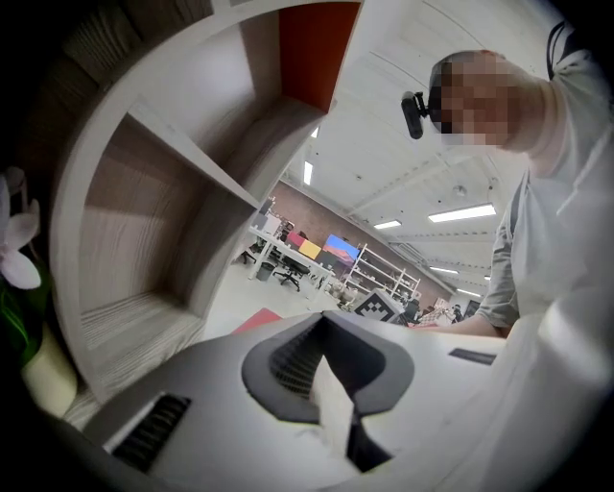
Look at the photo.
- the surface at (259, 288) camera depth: 2.1 meters.
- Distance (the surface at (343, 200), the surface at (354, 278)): 2.3 meters.
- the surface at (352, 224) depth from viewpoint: 4.1 meters.
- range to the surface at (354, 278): 3.9 meters.
